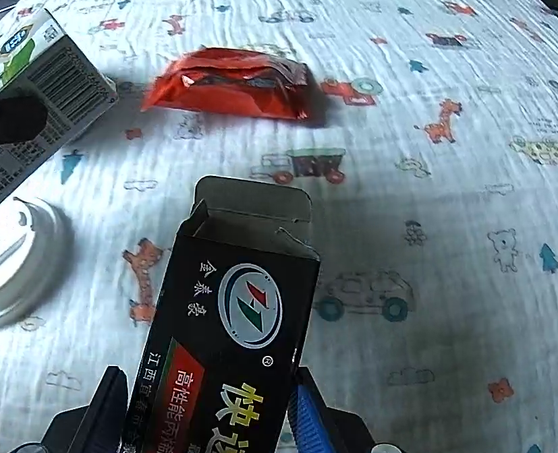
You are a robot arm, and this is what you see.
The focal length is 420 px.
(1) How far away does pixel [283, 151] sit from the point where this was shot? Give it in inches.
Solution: about 10.0 in
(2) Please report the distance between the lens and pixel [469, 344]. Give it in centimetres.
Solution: about 18.0 cm
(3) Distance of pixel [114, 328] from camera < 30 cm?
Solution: yep
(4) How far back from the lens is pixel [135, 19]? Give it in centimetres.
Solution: about 39.5 cm
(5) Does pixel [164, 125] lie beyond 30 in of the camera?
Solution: nope
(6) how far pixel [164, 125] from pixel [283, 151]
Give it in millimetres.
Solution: about 89 mm
